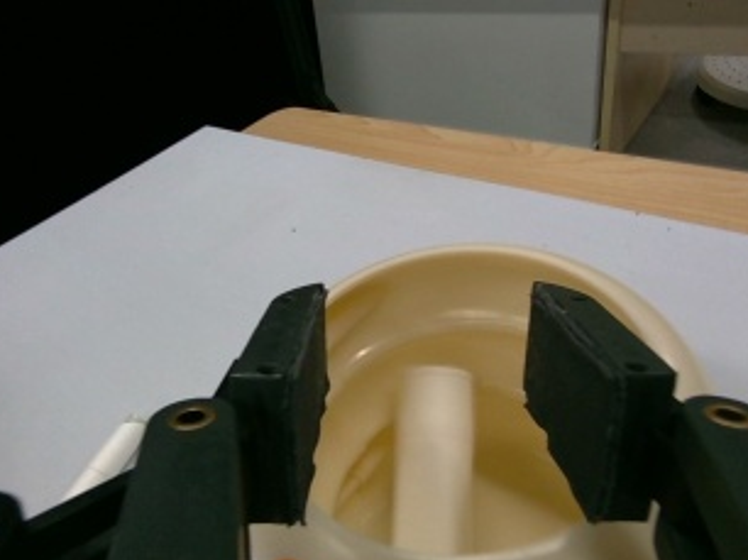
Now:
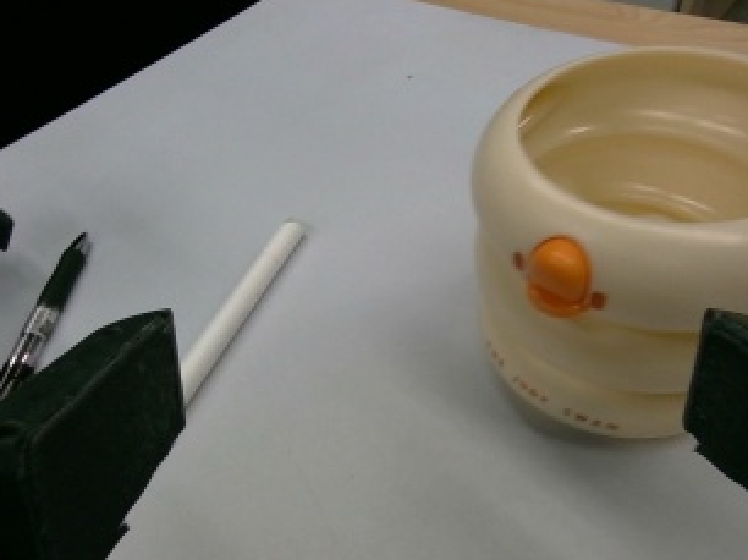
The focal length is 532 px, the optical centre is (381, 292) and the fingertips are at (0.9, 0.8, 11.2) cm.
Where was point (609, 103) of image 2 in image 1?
[427, 303]
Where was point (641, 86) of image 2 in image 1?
[456, 285]
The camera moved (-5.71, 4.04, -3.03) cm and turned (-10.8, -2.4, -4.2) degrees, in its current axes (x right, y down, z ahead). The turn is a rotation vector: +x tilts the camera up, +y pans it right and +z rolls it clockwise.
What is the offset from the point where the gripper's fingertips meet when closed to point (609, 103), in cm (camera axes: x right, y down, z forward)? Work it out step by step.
In image 1: (427, 303)
Lens distortion: small
Without the rotation = (427, 303) rotated by (10.8, 2.4, 4.2) degrees = (453, 206)
Shift in x = 453 - 609 = -156 px
Pixels from centre = 453 - 381 = 72 px
Depth = (focal length * move right - pixels from centre * move ahead) / shift = (532 * (-5.71) - 72 * (-3.03)) / (-156) = (-3037.72 - (-218.16)) / (-156) = -2819.56 / (-156) = 18.1 cm
Right of the camera = (x - centre x) * depth / focal length = (609 - 381) * 18.1 / 532 = 7.8 cm
Down from the camera = (y - centre y) * depth / focal length = (103 - 292) * 18.1 / 532 = -6.4 cm
Offset = (right, down, depth) - fingertips = (7.8, -6.4, 18.1) - (0.9, 0.8, 11.2) = (6.9, -7.2, 6.9) cm
Between the fingers? no
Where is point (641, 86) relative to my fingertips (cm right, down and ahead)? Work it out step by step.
In image 1: (456, 285)
Lens distortion: small
Without the rotation = (456, 285) rotated by (10.8, 2.4, 4.2) degrees = (485, 189)
Shift in x = 485 - 641 = -156 px
Pixels from centre = 485 - 381 = 104 px
Depth = (focal length * move right - pixels from centre * move ahead) / shift = (532 * (-5.71) - 104 * (-3.03)) / (-156) = (-3037.72 - (-315.12)) / (-156) = -2722.6 / (-156) = 17.5 cm
Right of the camera = (x - centre x) * depth / focal length = (641 - 381) * 17.5 / 532 = 8.6 cm
Down from the camera = (y - centre y) * depth / focal length = (86 - 292) * 17.5 / 532 = -6.8 cm
Offset = (right, down, depth) - fingertips = (8.6, -6.8, 17.5) - (0.9, 0.8, 11.2) = (7.7, -7.6, 6.3) cm
Between the fingers? no
